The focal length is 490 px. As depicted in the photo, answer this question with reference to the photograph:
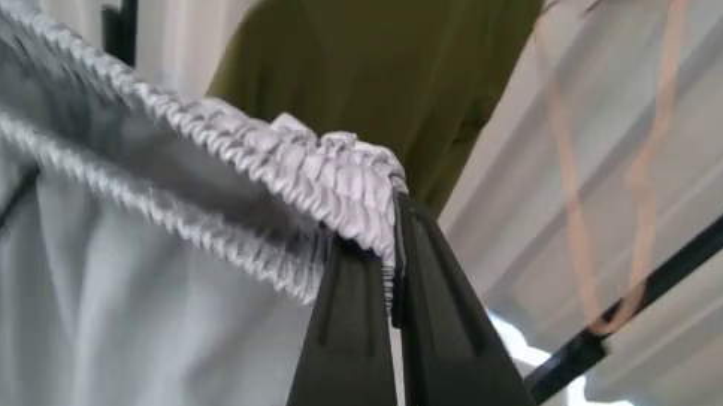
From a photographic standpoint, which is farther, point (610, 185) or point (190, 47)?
point (190, 47)

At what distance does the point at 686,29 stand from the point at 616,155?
10.48 inches

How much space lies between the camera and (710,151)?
3.181 ft

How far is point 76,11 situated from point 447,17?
157.0 cm

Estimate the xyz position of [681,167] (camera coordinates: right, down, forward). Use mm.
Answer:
(656, -72, 1009)

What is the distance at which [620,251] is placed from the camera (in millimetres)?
1170

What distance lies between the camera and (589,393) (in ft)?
4.670

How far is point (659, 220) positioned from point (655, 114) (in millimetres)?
263

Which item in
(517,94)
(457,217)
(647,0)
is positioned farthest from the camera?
(457,217)

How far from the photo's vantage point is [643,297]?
0.452 meters

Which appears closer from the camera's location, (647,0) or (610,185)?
(647,0)

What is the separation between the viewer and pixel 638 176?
3.464ft

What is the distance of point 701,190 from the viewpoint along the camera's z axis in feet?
3.337

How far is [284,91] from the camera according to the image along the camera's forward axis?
0.402 m

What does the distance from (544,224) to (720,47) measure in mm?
486

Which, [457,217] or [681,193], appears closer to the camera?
[681,193]

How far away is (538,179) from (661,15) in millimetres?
401

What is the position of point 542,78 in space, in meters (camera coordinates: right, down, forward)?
(0.374, -0.259, 1.022)

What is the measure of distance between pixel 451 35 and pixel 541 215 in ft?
2.642

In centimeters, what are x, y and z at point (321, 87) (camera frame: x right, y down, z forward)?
(-3.5, -10.0, 41.8)

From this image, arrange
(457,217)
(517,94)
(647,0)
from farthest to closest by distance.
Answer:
(457,217), (517,94), (647,0)

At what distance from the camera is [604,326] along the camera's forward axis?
0.478 meters

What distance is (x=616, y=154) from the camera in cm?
103.2
